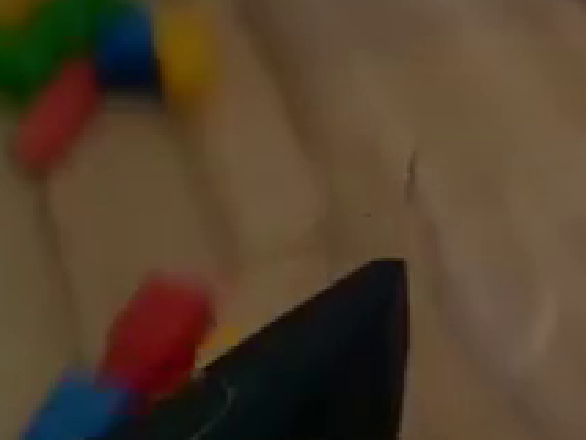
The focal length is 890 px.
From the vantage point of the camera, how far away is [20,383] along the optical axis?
458 millimetres

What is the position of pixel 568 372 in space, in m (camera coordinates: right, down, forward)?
(0.135, 0.077, 0.432)

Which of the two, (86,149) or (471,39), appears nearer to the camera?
(86,149)

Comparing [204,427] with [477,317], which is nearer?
[204,427]

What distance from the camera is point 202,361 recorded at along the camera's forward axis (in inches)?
17.32

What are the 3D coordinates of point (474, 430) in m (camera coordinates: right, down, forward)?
(0.084, 0.098, 0.418)

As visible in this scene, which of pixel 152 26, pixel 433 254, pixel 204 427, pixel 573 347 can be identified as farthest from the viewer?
pixel 152 26

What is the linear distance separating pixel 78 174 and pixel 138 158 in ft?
0.107

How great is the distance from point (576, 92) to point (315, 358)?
519 mm

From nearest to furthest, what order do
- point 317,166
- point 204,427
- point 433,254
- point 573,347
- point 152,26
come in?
point 204,427, point 573,347, point 433,254, point 317,166, point 152,26

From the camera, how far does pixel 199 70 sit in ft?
1.825

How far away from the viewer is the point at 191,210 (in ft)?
1.695

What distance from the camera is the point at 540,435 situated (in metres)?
0.413

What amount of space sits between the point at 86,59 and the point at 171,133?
7.5 cm

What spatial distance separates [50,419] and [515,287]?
0.738 ft

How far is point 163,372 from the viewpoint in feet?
1.415

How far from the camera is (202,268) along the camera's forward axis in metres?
0.491

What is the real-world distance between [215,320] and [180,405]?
398 mm

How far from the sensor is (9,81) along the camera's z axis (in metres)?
0.566

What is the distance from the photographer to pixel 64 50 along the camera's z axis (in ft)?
1.885

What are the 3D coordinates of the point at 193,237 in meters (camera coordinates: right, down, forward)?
(-0.050, 0.009, 0.504)

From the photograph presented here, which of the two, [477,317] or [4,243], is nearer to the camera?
[477,317]

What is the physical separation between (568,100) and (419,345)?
206 millimetres
